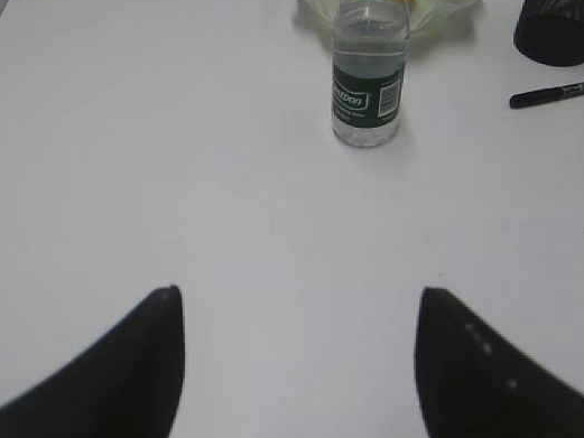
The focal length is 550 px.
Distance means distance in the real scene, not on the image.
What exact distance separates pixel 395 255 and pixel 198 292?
5.64 inches

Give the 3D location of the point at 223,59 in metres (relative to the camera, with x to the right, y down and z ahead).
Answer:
(-0.070, -0.163, 0.555)

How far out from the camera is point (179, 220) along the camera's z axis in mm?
431

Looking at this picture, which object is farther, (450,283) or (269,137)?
(269,137)

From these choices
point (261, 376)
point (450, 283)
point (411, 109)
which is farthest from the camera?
point (411, 109)

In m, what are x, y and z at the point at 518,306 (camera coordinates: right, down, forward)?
(0.152, 0.058, 0.379)

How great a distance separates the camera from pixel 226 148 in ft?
1.57

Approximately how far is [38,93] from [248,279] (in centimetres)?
30.2

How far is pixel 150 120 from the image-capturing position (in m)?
0.50

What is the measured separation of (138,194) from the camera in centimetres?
44.9

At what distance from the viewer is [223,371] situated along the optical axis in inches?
14.09

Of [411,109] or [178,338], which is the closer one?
[178,338]

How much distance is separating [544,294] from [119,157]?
1.147ft

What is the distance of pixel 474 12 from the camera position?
590mm

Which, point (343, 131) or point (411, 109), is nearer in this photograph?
point (343, 131)

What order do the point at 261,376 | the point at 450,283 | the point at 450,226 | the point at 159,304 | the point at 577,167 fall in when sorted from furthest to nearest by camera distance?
the point at 577,167, the point at 450,226, the point at 450,283, the point at 261,376, the point at 159,304

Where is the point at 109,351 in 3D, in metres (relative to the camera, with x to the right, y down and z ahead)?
(-0.030, 0.021, 0.091)

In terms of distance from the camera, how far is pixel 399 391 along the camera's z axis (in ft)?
1.14

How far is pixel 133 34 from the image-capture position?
587 millimetres

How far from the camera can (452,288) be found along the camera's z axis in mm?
389

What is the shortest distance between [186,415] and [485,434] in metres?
0.29

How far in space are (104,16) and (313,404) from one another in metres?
0.49

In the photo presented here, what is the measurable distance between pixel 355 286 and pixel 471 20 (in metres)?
0.35
